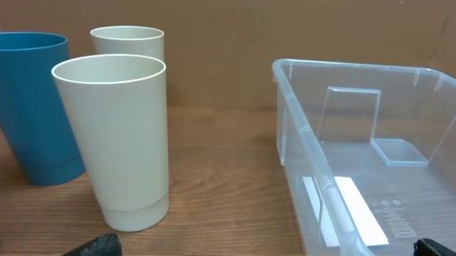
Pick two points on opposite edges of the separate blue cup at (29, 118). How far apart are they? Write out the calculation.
Real size ≈ 17.8 cm
Edges: (18, 32), (38, 184)
Size in the image = √((38 − 18)² + (184 − 32)²) = 153 px
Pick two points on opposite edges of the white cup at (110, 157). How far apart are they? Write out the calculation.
Real size ≈ 17.6 cm
Edges: (108, 55), (113, 228)
Size in the image = √((113 − 108)² + (228 − 55)²) = 173 px
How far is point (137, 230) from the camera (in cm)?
31.1
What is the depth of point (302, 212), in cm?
32.1
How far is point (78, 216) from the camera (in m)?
0.32
